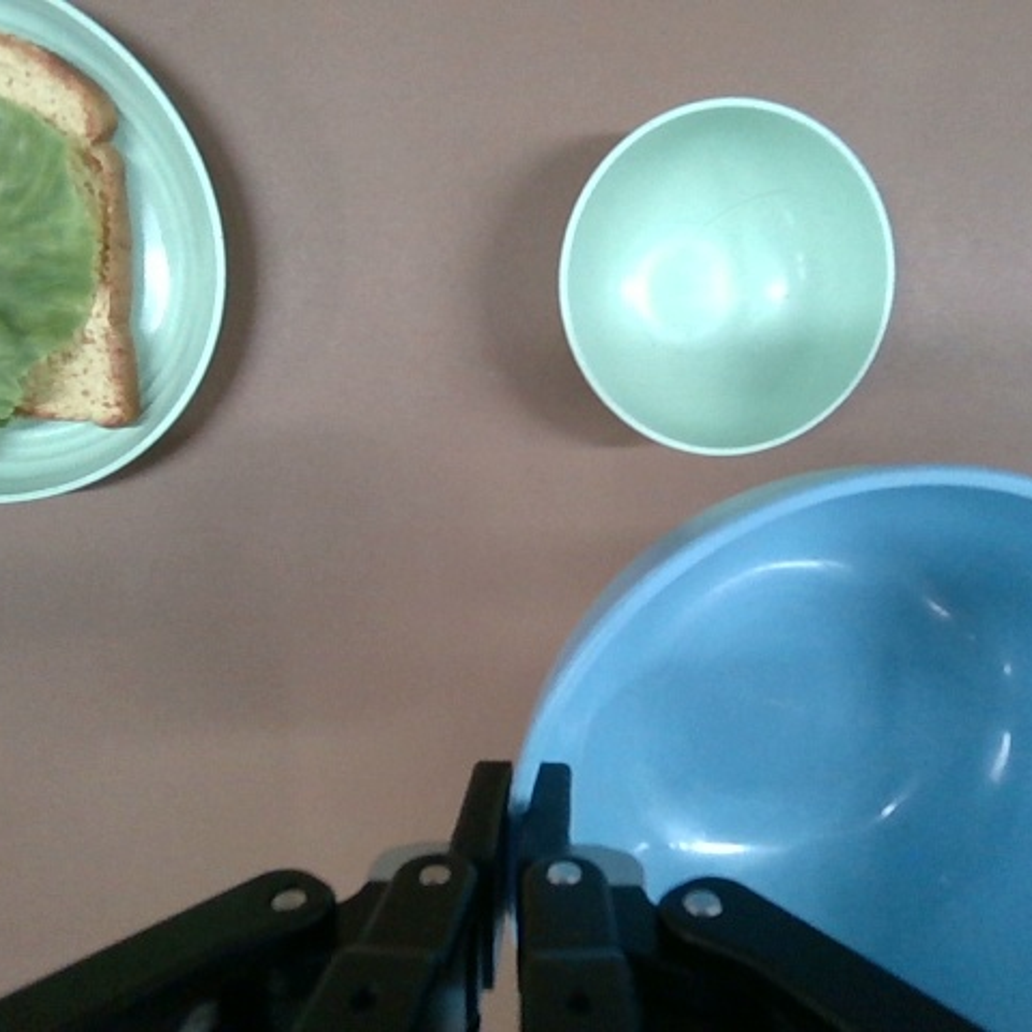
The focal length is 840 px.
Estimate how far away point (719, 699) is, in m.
0.190
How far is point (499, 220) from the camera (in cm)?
36.1
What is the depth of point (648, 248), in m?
0.359
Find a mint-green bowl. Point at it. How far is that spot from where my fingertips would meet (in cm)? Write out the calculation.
Where the fingertips would meet: at (520, 840), depth ≈ 16.4 cm
Mint-green bowl: at (729, 252), depth ≈ 36.5 cm
Forward = object depth − fingertip depth = 36.5 − 16.4 = 20.1 cm
Right of the fingertips ≈ 8.0 cm
Down from the fingertips ≈ -18.2 cm
Straight-line distance = √(forward² + right² + down²) = √(20.1² + 8.0² + (-18.2)²) = 28.3 cm
